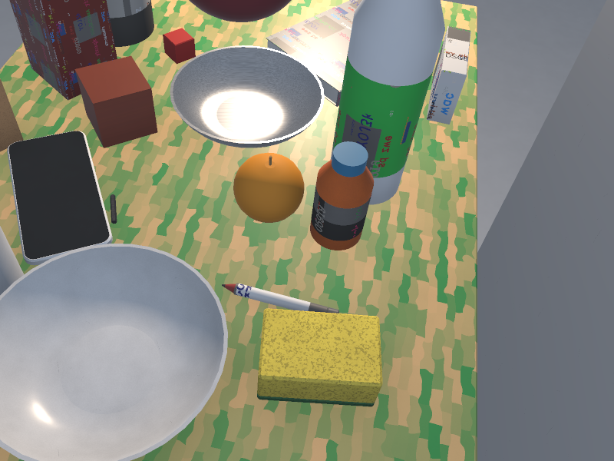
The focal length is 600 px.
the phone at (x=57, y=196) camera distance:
577 mm.
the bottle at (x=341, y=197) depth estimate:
519 mm.
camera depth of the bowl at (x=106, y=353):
485 mm.
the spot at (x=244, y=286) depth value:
529 mm.
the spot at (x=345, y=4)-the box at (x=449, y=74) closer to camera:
The box at (x=449, y=74).
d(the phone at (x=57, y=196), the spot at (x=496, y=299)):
801 mm.
